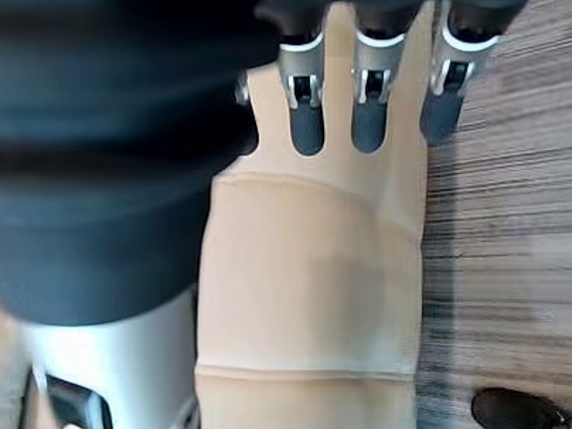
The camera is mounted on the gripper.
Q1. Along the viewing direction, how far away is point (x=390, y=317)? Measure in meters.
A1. Close to 0.501 meters.

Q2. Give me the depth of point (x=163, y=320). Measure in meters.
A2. I'd say 0.062 meters.

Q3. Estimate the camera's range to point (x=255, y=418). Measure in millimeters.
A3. 384 millimeters, roughly.

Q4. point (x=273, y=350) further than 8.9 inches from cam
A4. yep

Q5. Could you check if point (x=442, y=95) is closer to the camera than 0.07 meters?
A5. nope

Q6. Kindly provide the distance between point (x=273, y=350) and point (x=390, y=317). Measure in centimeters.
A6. Just about 16.2 centimeters.

